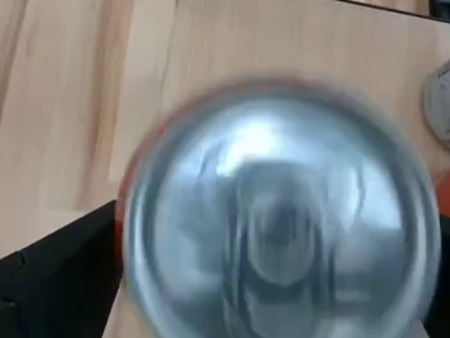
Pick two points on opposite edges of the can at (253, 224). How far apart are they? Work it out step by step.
Actual size ≈ 6.0 cm
Edge pixels: (121, 224), (437, 224)
Size in the image = 437 - 121 = 316 px
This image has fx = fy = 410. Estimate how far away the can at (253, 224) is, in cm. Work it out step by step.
Distance from the camera = focal length * actual size / size in the image = 410 * 6.0 / 316 = 7.8 cm
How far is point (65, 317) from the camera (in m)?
0.074
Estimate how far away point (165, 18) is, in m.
0.378
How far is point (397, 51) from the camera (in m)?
0.230
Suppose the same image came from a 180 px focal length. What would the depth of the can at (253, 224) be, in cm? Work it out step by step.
Distance from the camera = focal length * actual size / size in the image = 180 * 6.0 / 316 = 3.4 cm
